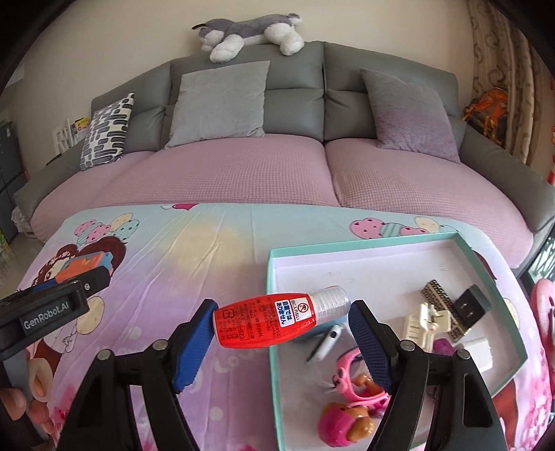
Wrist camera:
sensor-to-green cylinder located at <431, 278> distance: No green cylinder in this image.
nearer the camera, the spot at pixel <306, 181> or the spot at pixel <209, 216>: The spot at pixel <209, 216>.
the teal tray located at <364, 245> depth (from camera): 24.9 centimetres.
3D distance between the spot at pixel <216, 422> and the spot at pixel <253, 400>: 4.1 centimetres.
